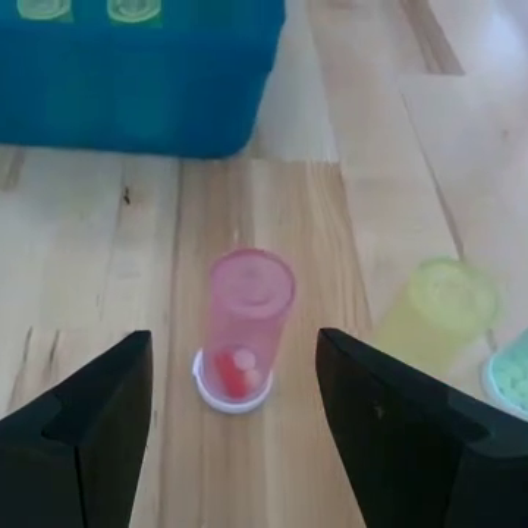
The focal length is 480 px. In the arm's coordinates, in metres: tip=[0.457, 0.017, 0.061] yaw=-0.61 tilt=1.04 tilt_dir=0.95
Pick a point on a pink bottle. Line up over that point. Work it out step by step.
Pink bottle: pixel (241, 341)
Where the gripper would land: (225, 446)
Offset right in the picture ≈ 0.002 m
Offset up in the picture ≈ 0.014 m
Picture right, in the arm's axes = (cos(yaw), sin(yaw)) = (cos(-0.61), sin(-0.61)) = (0.820, -0.573)
Picture up, in the arm's axes = (-sin(yaw), cos(yaw)) = (0.573, 0.820)
Move = offset right × picture right + offset up × picture up = 0.002 × (0.820, -0.573) + 0.014 × (0.573, 0.820) = (0.010, 0.010) m
Goal = tip + move = (0.457, 0.017) + (0.010, 0.010) = (0.467, 0.027) m
Length of the move = √(0.010² + 0.010²) = 0.014 m
Lined up already (within 0.02 m)? 0.014 < 0.02, so yes
